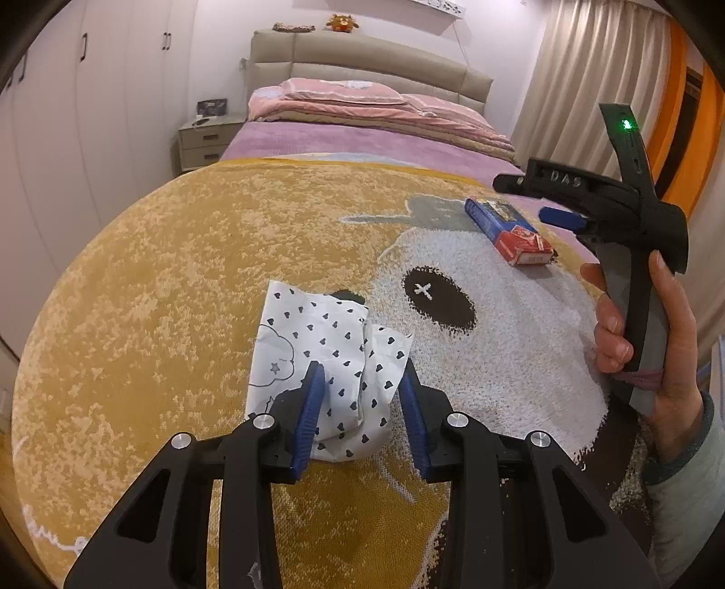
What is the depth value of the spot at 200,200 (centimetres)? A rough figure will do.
21 centimetres
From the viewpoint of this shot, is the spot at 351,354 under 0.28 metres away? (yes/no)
yes
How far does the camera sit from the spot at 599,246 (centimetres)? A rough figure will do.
16 centimetres
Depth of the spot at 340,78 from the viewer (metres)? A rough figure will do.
1.47 metres
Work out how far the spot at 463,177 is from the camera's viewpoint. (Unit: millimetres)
335 millimetres
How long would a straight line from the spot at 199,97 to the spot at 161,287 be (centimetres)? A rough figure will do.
234 centimetres
